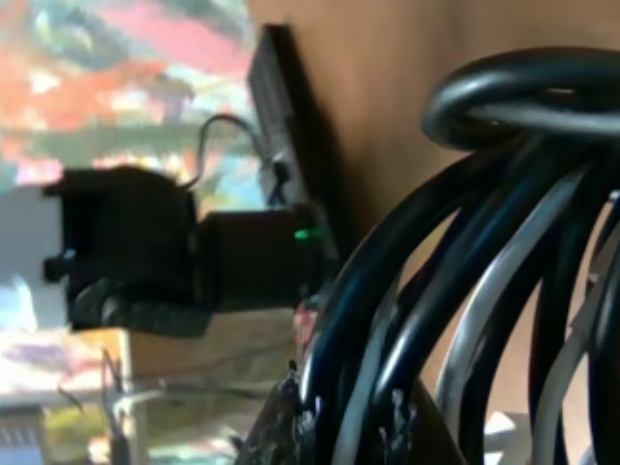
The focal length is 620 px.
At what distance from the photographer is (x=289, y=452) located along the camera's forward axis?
0.248ft

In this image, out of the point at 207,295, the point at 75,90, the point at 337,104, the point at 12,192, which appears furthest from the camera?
the point at 75,90

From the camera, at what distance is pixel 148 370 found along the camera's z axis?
1.497m

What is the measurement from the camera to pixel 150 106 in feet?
3.394

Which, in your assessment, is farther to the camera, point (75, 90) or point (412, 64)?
point (75, 90)

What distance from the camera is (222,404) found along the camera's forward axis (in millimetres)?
1556

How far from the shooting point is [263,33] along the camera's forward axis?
492 mm

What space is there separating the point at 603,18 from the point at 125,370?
1438mm

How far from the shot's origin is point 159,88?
3.306 feet

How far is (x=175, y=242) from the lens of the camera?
33.7cm

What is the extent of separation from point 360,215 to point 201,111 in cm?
75.0

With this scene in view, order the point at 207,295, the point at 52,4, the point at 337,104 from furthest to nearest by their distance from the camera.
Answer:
the point at 52,4 > the point at 337,104 > the point at 207,295

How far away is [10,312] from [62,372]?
1.397 meters

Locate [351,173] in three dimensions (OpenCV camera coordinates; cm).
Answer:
(2.7, -3.8, 39.3)

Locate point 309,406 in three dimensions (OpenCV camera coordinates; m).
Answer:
(0.000, 0.025, 0.090)

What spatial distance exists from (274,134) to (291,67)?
2.28 inches

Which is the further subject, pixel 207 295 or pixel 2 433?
pixel 2 433

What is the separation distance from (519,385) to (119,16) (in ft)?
2.655

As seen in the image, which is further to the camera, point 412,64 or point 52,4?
point 52,4

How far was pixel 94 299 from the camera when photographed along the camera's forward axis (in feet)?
1.027

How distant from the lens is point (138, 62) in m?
0.955

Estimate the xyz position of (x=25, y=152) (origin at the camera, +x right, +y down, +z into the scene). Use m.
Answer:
(-0.475, -0.136, 1.051)

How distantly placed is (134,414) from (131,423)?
0.081 ft
